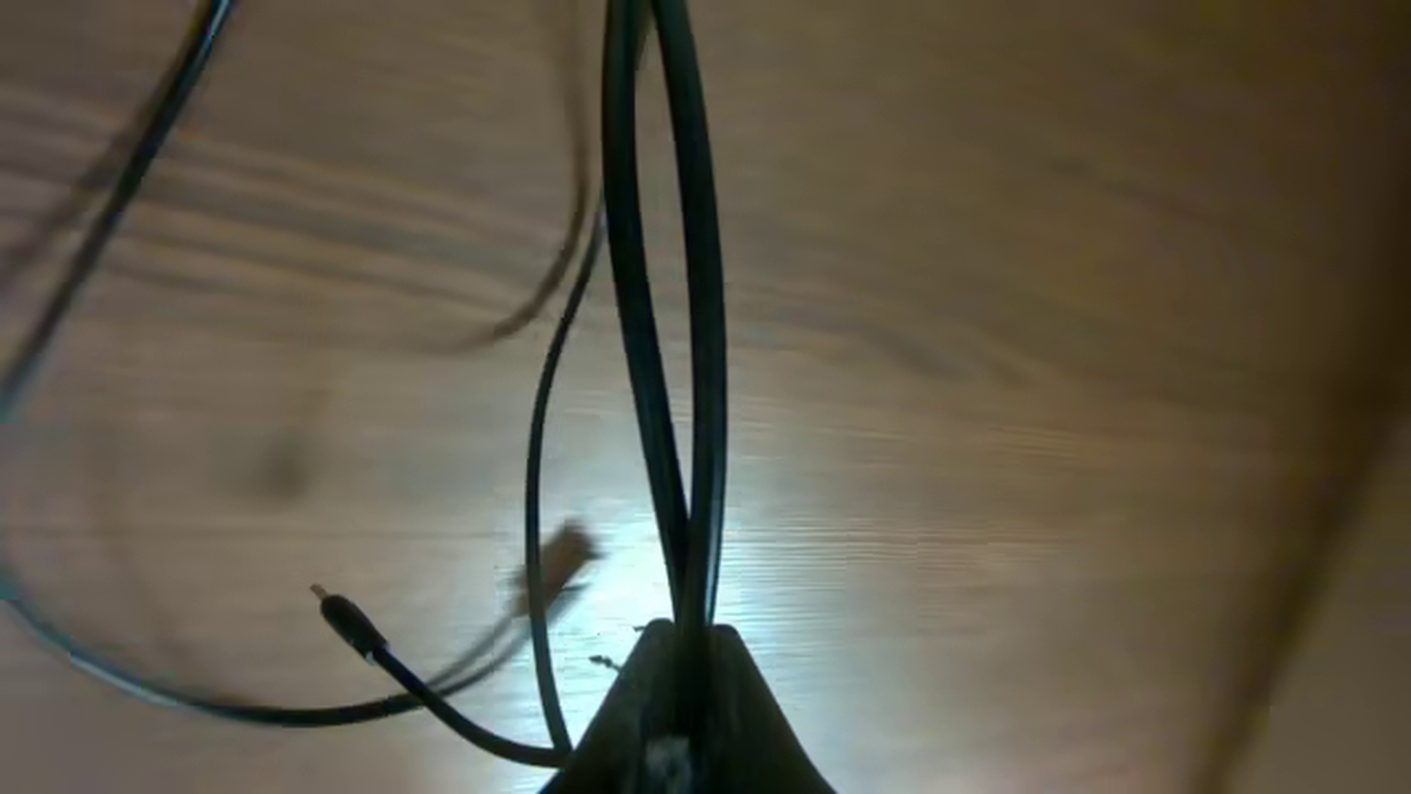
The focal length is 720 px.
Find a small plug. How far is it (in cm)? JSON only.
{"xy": [340, 614], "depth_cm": 21.1}
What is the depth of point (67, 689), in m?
0.190
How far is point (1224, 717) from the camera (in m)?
0.474
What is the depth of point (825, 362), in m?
0.258
